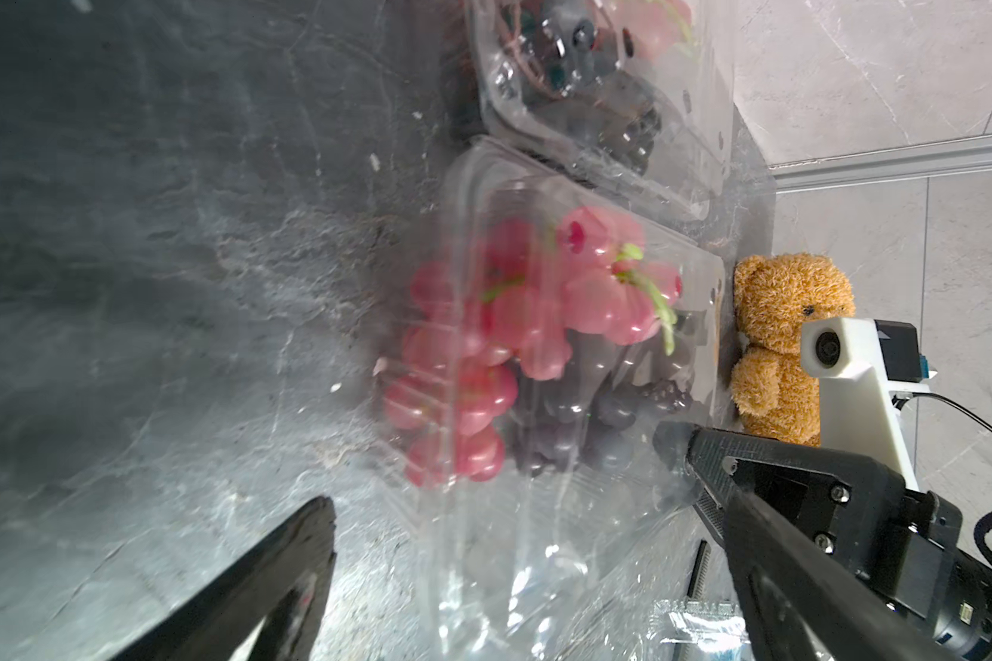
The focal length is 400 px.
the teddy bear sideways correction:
28.2 cm to the right.
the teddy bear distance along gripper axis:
33.0 cm.
